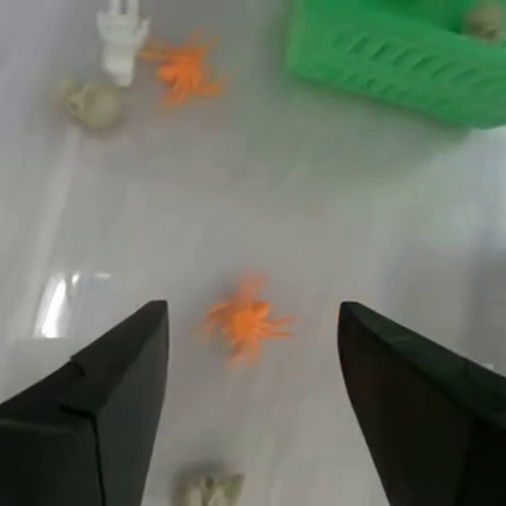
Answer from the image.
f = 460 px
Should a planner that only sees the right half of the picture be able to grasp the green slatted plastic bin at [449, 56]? yes
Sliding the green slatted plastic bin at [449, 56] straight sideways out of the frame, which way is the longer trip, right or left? left
